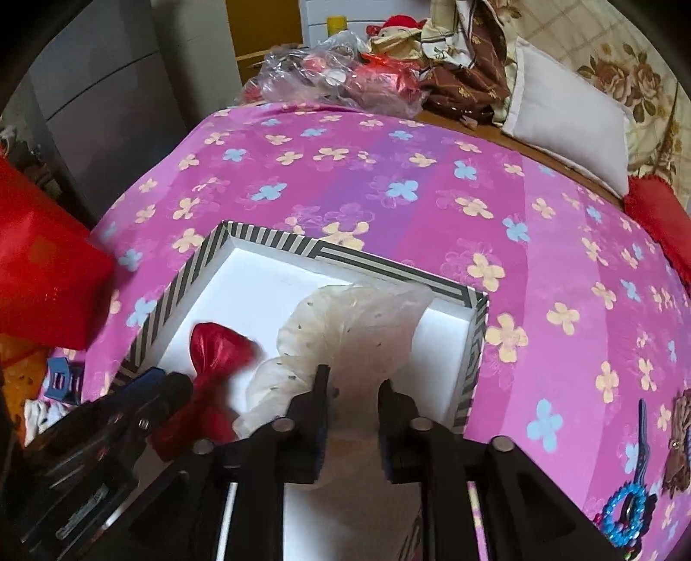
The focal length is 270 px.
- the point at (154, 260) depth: 25cm
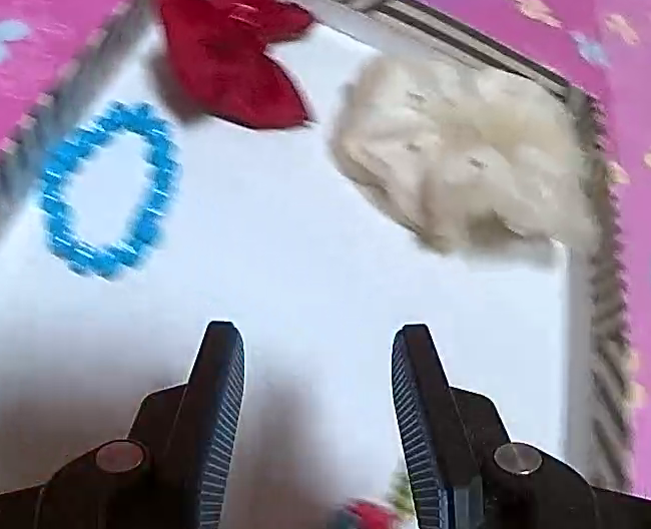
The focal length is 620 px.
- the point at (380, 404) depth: 21cm
